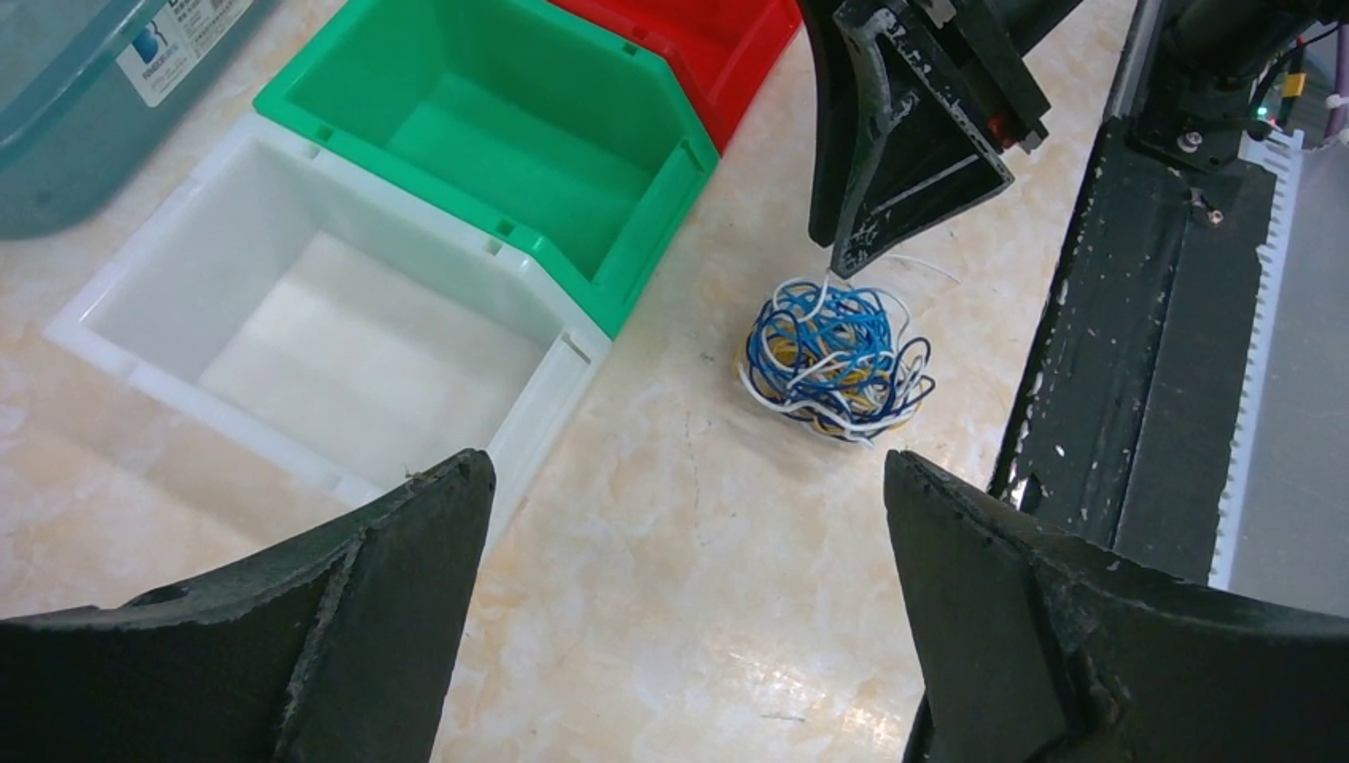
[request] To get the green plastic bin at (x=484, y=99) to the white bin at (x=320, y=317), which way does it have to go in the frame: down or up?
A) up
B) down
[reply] B)
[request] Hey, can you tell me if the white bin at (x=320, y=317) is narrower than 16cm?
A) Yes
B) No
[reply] A)
